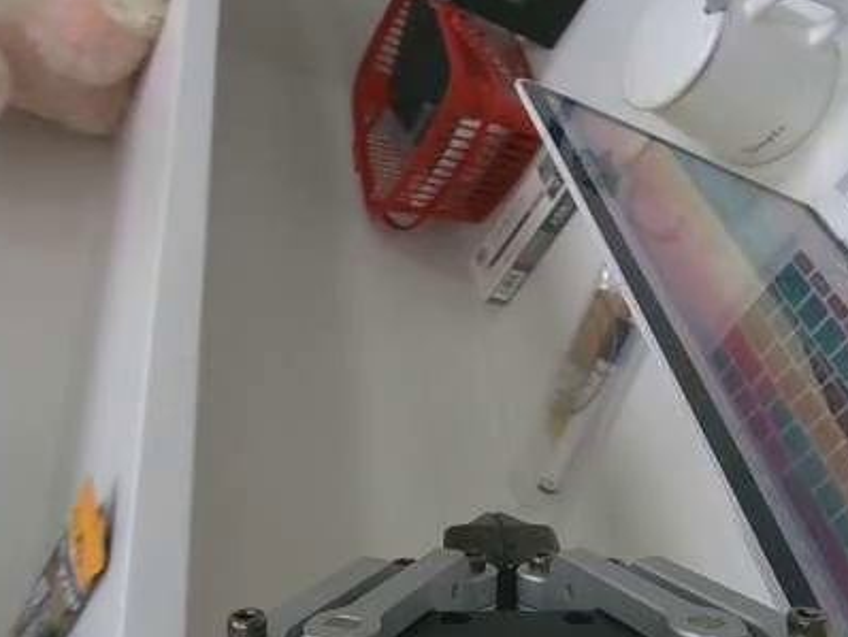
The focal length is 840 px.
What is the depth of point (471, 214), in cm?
81.2
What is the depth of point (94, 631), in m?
0.256
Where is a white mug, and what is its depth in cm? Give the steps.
Pixel: (738, 69)
Endpoints: (632, 39), (834, 84)
Size in the image = √((834 - 632)² + (84 - 39)²) = 207 px
Actual size ≈ 11.9 cm
Distance = focal length × actual size / size in the image = 840 × 11.9 / 207 = 48.3 cm
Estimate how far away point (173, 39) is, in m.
0.453
